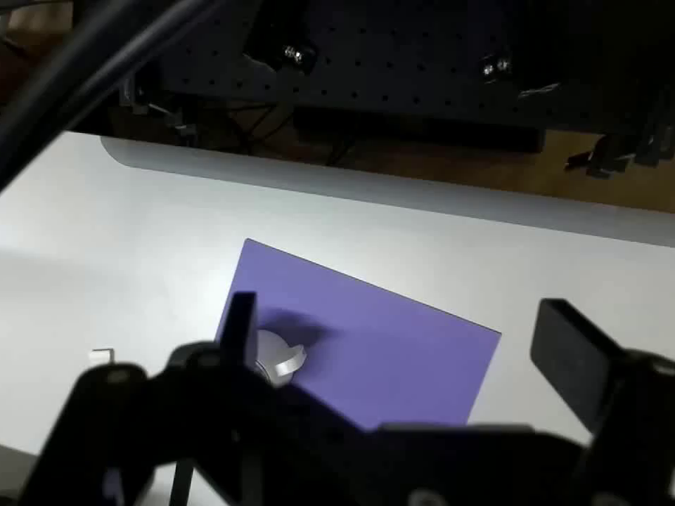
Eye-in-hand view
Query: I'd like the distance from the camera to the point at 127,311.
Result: Roughly 68 cm from the viewpoint.
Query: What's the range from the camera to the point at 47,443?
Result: The depth is 9 cm.
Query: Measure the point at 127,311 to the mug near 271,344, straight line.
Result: Straight line: 22 cm.
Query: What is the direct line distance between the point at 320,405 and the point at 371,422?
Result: It's about 58 cm.
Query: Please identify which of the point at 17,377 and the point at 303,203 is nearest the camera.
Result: The point at 303,203 is closer to the camera.
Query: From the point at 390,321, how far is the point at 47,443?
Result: ~55 cm
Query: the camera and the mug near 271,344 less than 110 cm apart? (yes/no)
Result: Yes.
